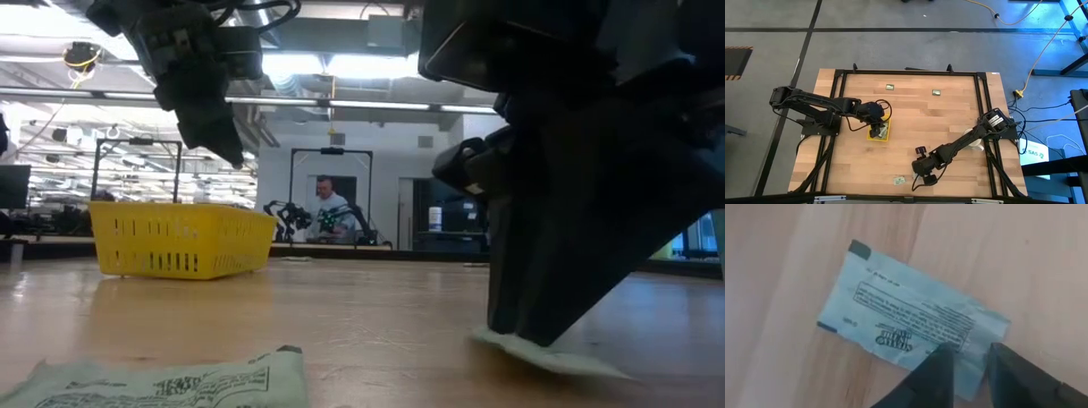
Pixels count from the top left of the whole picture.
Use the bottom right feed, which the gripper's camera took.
The photo places the sachet located at [913, 320] at a depth of 79 mm.
The lateral shift required before the jaws line up with the sachet located at [913, 320] is 18 mm to the left.
In the tool frame, the up-or-down offset from the tool line to the sachet located at [913, 320] is 26 mm up.
